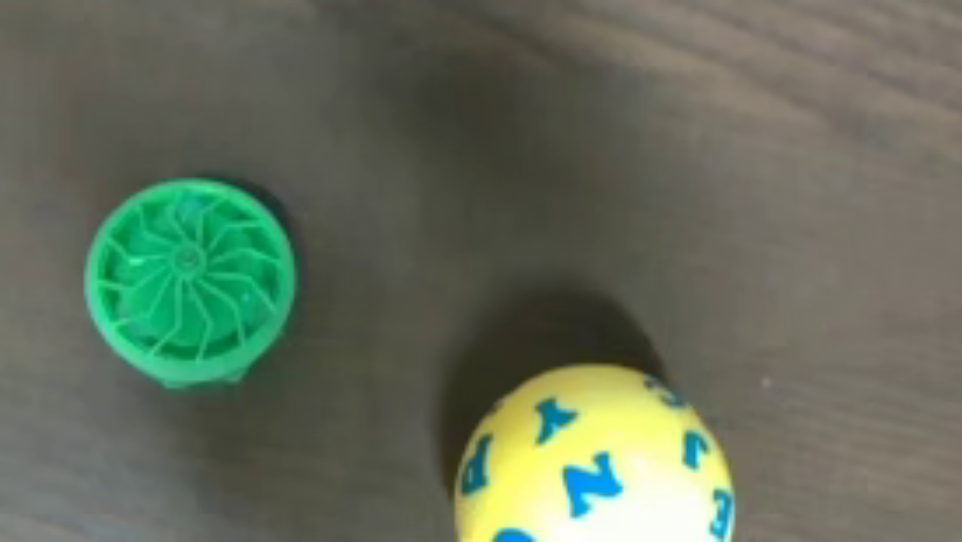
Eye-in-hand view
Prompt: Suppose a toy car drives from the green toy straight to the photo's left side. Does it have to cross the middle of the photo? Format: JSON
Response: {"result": "no"}

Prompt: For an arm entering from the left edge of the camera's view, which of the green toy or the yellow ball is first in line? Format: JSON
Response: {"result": "the green toy"}

